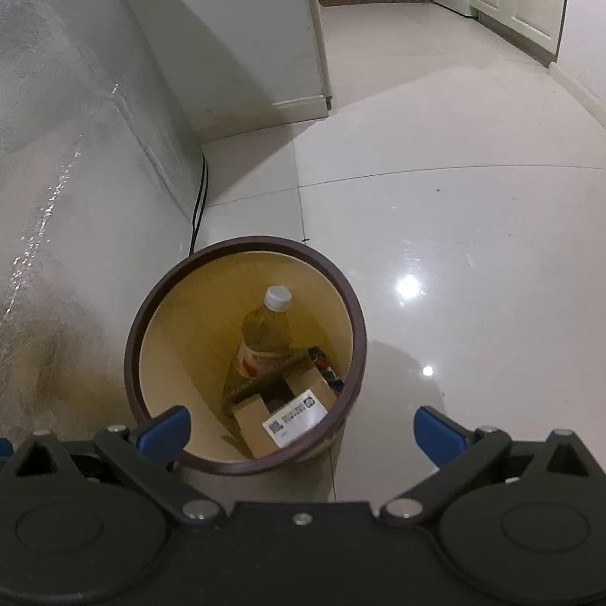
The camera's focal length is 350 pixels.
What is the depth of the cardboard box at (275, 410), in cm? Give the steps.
Real size ~ 12.8 cm
Edges: (241, 431), (325, 381)
Size in pixels = sqrt((325 - 241)**2 + (431 - 381)**2) = 98 px
Depth = focal length * real size / size in pixels = 350 * 12.8 / 98 = 45.7 cm
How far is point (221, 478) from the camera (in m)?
0.52
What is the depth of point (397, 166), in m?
0.76
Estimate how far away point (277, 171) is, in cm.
80.7
